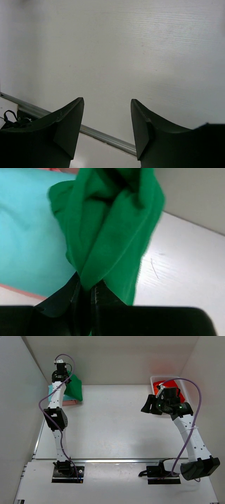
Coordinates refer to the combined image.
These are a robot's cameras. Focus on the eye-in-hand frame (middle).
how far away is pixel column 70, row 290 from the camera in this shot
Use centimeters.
~9.9 centimeters
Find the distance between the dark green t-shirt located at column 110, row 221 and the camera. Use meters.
~0.126 meters
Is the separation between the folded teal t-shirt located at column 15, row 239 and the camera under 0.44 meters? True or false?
true
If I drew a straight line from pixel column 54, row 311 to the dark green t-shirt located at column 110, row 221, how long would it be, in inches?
~3.0 inches
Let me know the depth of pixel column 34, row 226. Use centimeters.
~28.7 centimeters
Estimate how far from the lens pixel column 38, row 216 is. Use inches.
~11.4 inches
